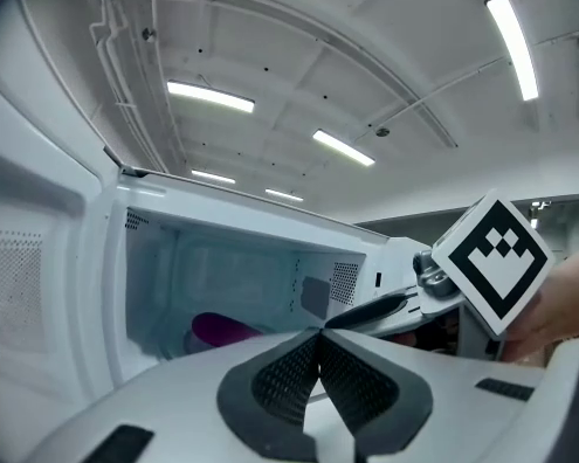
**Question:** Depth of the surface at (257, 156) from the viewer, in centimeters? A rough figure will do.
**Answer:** 492 centimeters

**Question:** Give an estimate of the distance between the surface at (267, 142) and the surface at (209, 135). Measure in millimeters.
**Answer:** 1492 millimeters

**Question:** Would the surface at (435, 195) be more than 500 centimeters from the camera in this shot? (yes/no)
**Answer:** no

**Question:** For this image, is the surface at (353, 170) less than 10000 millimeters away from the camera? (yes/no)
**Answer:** yes

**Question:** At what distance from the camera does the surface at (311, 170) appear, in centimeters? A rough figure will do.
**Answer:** 517 centimeters

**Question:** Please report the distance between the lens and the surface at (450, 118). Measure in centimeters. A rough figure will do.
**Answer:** 186 centimeters

